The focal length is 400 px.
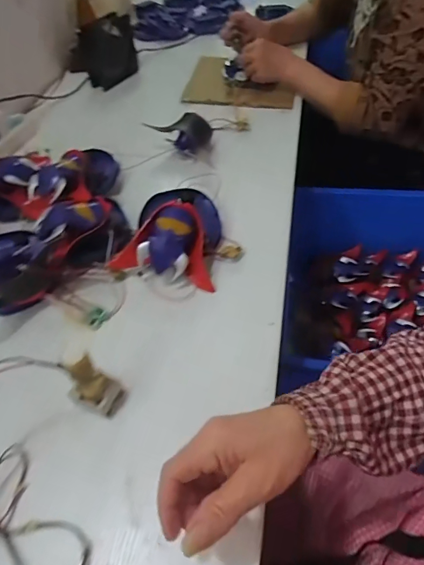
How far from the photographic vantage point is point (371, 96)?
67.5cm

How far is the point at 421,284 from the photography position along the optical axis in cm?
86.3

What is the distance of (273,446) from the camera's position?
280 millimetres

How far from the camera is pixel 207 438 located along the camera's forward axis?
29.0cm

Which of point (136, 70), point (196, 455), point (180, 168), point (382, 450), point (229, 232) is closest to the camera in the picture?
point (196, 455)

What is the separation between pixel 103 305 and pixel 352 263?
23.90 inches

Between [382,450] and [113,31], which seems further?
[113,31]

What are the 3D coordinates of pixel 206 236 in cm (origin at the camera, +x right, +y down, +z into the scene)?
(-0.8, -6.1, 52.0)

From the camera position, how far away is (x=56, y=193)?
0.54 metres

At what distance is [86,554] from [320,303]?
0.61m

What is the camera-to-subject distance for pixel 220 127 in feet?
2.31

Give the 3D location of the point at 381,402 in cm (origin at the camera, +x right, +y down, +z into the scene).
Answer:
(13.3, 9.4, 32.0)

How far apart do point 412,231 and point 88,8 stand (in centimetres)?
86.7

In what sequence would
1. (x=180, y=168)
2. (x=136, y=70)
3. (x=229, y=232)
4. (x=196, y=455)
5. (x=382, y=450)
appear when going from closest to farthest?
(x=196, y=455) → (x=382, y=450) → (x=229, y=232) → (x=180, y=168) → (x=136, y=70)

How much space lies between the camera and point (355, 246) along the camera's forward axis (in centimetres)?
91.2

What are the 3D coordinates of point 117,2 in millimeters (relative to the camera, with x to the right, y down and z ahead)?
(-245, -724, 996)

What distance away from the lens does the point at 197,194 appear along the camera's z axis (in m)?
0.55

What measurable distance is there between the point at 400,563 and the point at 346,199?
609mm

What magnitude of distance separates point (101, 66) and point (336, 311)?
0.70 m

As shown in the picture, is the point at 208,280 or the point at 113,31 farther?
the point at 113,31

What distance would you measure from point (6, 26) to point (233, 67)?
17.52 inches

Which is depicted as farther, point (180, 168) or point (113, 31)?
point (113, 31)

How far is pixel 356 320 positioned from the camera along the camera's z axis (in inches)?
31.96
